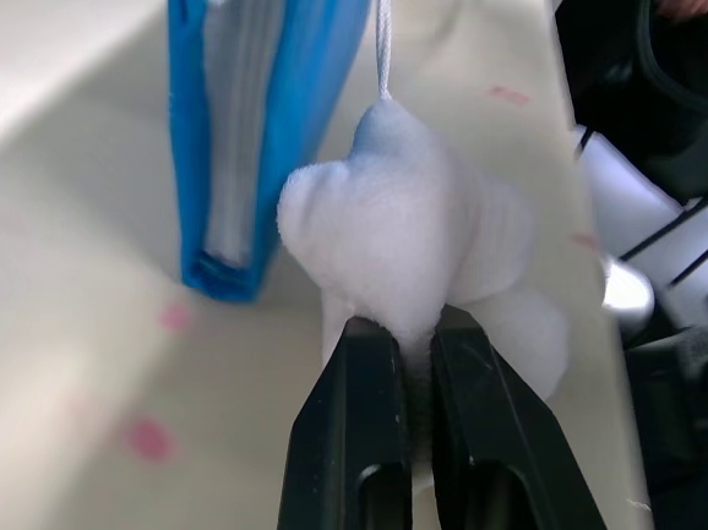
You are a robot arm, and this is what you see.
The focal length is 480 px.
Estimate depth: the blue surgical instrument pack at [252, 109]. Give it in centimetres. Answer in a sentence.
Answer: The distance from the camera to the blue surgical instrument pack at [252, 109] is 9.0 centimetres.
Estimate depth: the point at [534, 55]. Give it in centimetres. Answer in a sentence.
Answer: The distance from the camera to the point at [534, 55] is 29.7 centimetres.
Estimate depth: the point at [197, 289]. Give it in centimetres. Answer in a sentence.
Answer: The distance from the camera to the point at [197, 289] is 12.8 centimetres.
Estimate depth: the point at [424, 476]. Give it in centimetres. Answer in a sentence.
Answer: The distance from the camera to the point at [424, 476] is 8.1 centimetres.
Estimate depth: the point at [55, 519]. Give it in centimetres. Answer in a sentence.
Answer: The distance from the camera to the point at [55, 519] is 9.2 centimetres.
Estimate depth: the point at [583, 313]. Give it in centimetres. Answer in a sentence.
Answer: The distance from the camera to the point at [583, 313] is 16.5 centimetres.
